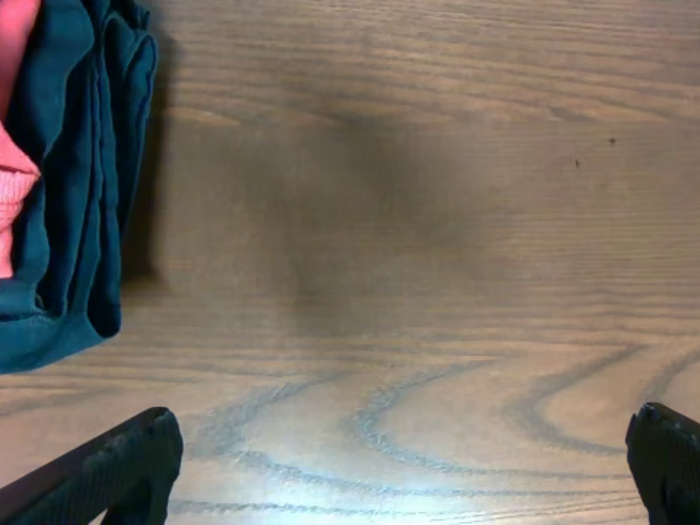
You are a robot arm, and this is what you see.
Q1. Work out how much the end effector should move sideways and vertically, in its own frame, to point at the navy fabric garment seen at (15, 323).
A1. Move 18.1cm to the left and 4.8cm down.

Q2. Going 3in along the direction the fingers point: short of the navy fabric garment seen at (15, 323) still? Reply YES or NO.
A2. YES.

